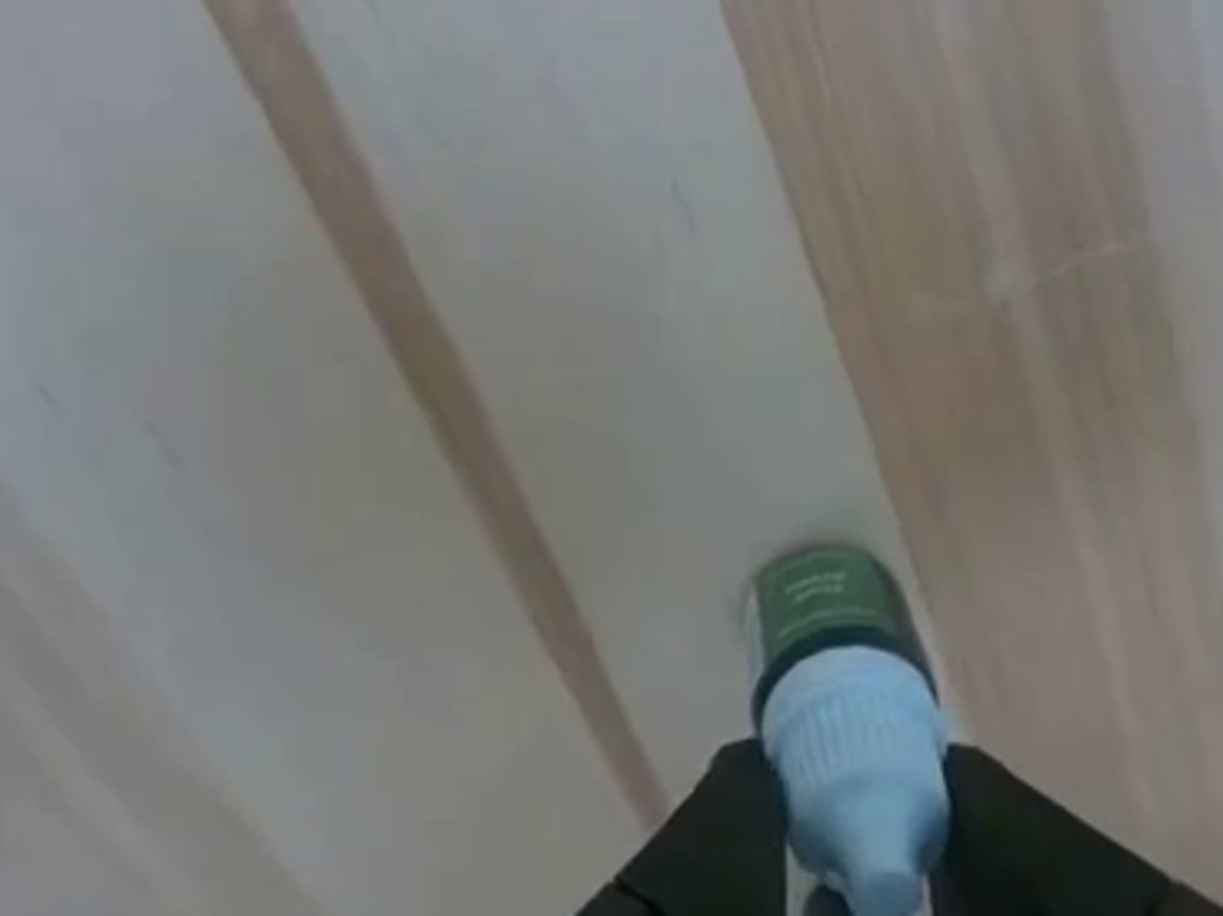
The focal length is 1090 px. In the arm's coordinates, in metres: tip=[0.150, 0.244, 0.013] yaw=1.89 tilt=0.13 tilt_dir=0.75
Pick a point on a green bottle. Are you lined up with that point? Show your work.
Green bottle: at (841, 701)
Where the gripper would land: (854, 781)
Error right in the picture ≈ -0.002 m
Error up in the picture ≈ 0.011 m
Picture right, in the arm's axes = (cos(yaw), sin(yaw)) = (cos(1.89), sin(1.89)) = (-0.314, 0.949)
Picture up, in the arm's axes = (-sin(yaw), cos(yaw)) = (-0.949, -0.314)
Move = error right * picture right + error up * picture up = -0.002 * (-0.314, 0.949) + 0.011 * (-0.949, -0.314) = (-0.010, -0.005) m
Target = tip + move = (0.150, 0.244) + (-0.010, -0.005) = (0.140, 0.239) m
Length of the move = sqrt((-0.010)^2 + (-0.005)^2) = 0.011 m
Lined up (within 0.02 m)? 0.011 < 0.02, so yes
